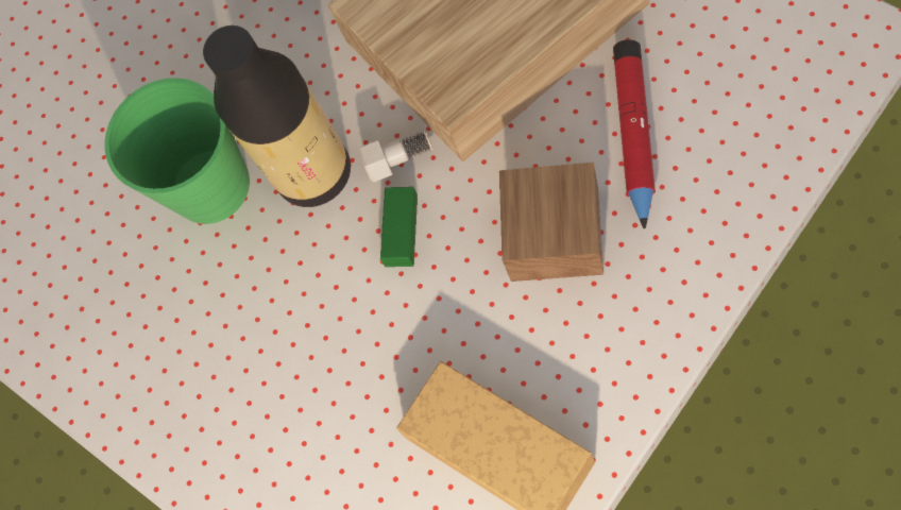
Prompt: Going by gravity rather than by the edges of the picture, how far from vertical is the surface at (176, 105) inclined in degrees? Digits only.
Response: 8

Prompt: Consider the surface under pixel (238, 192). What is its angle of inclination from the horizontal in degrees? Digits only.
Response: 82

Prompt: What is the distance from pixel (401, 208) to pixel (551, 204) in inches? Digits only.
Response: 4

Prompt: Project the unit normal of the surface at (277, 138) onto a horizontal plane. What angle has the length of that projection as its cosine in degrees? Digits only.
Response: 0

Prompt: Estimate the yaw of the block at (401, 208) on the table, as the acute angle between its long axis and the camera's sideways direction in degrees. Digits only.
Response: 88

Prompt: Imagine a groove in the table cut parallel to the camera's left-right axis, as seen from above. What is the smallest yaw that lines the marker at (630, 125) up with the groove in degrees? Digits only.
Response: 88

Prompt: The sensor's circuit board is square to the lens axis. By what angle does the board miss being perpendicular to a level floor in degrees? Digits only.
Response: 68

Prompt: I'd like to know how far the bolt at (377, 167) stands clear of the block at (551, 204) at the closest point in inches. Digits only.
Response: 2

